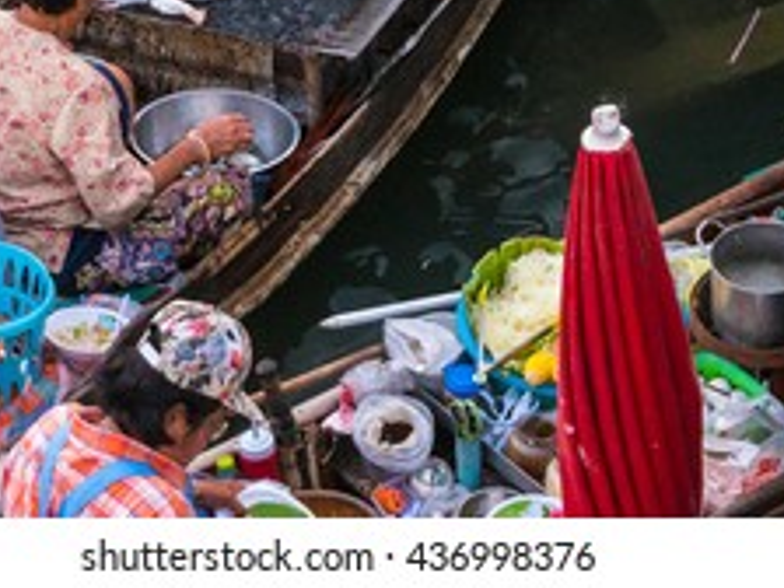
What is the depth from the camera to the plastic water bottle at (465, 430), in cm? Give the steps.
Edge pixels: (458, 358), (476, 488)
Real span across the view ≈ 34.9 cm
Span in pixels = √((476 - 458)² + (488 - 358)²) = 131 px
Focal length ≈ 2250 px
Depth = focal length · real span / span in pixels = 2250 · 34.9 / 131 = 599.4 cm
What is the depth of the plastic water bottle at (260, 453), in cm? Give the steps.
Edge pixels: (257, 421), (257, 480)
Real span across the view ≈ 15.3 cm
Span in pixels = 480 - 421 = 59 px
Depth = focal length · real span / span in pixels = 2250 · 15.3 / 59 = 583.5 cm
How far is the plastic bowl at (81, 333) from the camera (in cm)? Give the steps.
Edge pixels: (116, 309), (71, 371)
Real span across the view ≈ 22.3 cm
Span in pixels = √((116 - 71)² + (371 - 309)²) = 77 px
Depth = focal length · real span / span in pixels = 2250 · 22.3 / 77 = 651.6 cm
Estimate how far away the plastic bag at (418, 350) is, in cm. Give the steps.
Edge pixels: (384, 347), (463, 348)
Real span across the view ≈ 22.7 cm
Span in pixels = √((463 - 384)² + (348 - 347)²) = 79 px
Depth = focal length · real span / span in pixels = 2250 · 22.7 / 79 = 646.5 cm
